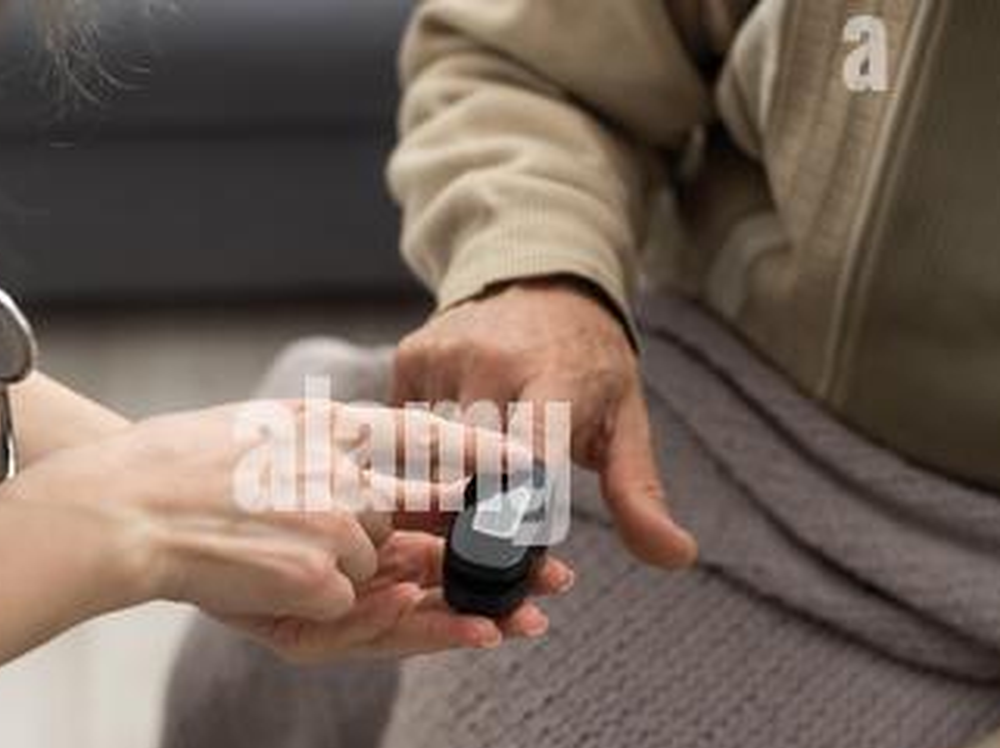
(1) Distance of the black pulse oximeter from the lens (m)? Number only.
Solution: 1.079
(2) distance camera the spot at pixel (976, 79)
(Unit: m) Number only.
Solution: 1.169
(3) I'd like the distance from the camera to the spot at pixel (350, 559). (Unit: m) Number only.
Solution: 1.053
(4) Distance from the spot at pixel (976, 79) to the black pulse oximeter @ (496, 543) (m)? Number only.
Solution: 0.291
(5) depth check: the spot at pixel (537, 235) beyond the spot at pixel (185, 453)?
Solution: Yes.
